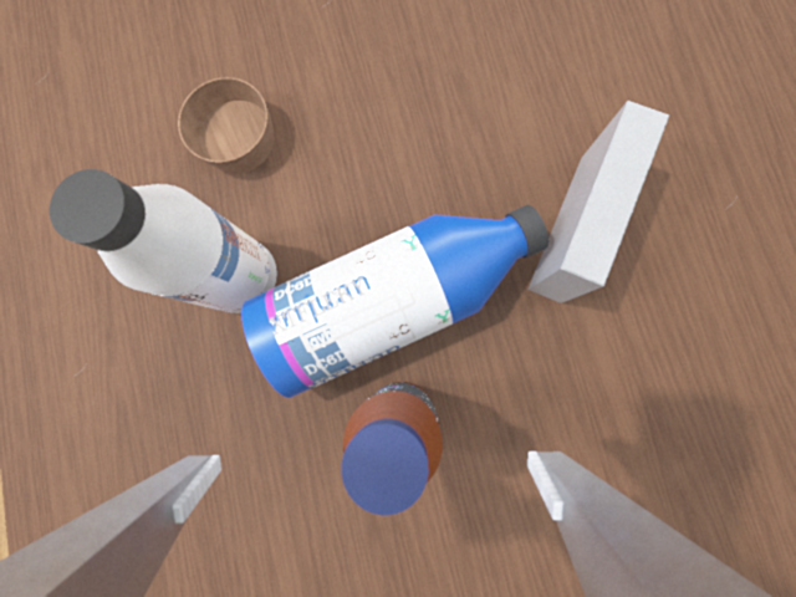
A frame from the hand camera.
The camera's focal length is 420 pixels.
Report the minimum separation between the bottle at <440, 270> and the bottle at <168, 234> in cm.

0.6

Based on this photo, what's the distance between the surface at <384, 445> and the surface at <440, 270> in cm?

10.8

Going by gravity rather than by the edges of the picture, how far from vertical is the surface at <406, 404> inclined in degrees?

18

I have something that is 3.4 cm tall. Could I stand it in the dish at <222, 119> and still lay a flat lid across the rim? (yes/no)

No.

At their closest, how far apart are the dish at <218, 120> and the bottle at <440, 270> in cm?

9.6

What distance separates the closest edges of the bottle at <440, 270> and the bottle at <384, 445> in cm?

1.8

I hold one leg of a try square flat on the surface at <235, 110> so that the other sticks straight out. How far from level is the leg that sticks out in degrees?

90

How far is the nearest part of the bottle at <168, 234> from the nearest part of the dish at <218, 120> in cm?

4.6

